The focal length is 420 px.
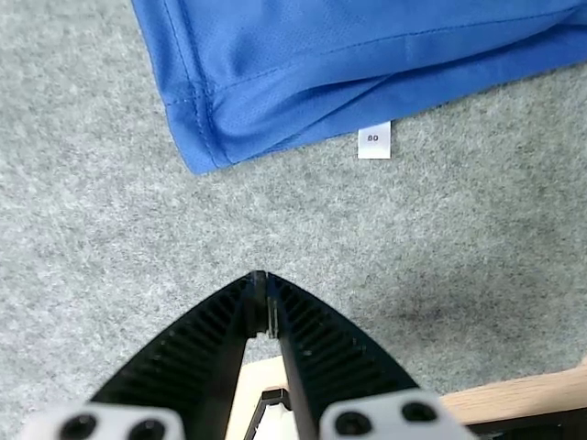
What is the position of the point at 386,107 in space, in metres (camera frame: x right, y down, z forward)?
(0.044, -0.046, 0.176)

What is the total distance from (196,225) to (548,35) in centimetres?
17.2

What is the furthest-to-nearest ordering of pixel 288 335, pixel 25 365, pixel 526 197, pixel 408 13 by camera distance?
pixel 25 365
pixel 526 197
pixel 408 13
pixel 288 335

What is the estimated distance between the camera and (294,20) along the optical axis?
0.167 m

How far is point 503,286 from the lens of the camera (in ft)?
0.701

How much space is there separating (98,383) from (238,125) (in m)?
0.177

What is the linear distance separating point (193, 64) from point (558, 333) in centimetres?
22.9

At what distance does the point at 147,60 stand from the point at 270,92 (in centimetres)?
5.5

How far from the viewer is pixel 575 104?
0.181 m

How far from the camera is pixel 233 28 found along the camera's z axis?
168 mm

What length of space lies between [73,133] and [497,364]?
0.249 metres

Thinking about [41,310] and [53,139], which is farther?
[41,310]

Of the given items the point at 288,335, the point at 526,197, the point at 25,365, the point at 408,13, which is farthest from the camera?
the point at 25,365

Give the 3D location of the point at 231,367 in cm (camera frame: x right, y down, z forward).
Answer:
(-1.2, 3.6, 10.1)

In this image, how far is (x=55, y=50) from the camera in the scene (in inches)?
6.98

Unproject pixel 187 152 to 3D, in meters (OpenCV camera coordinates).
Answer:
(-0.042, -0.028, 0.182)

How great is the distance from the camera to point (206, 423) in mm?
81

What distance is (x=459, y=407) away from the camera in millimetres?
247

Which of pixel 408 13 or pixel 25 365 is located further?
pixel 25 365

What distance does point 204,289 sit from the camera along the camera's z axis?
21.8 cm

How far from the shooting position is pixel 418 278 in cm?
21.4

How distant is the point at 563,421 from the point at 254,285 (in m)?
0.235

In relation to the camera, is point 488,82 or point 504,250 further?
point 504,250
